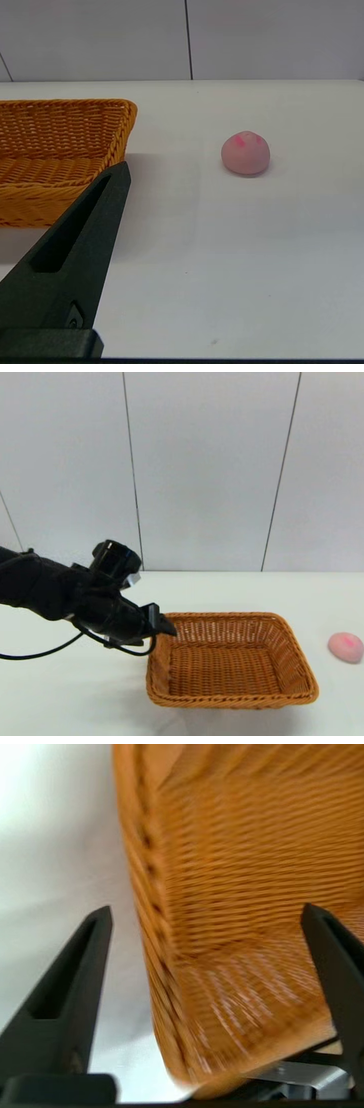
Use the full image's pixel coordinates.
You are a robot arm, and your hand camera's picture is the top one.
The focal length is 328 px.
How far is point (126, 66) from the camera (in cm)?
65.2
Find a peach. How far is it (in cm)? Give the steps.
Position in the image: (246, 152)
Endpoints: (221, 154), (270, 154)
Apparent span = 270 - 221 = 49 px
True span ≈ 6.2 cm
Depth = focal length × true span / apparent span = 328 × 6.2 / 49 = 41.5 cm
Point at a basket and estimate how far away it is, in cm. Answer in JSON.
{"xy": [1, 201], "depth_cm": 30.4}
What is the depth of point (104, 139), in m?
0.44
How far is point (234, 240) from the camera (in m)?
0.34
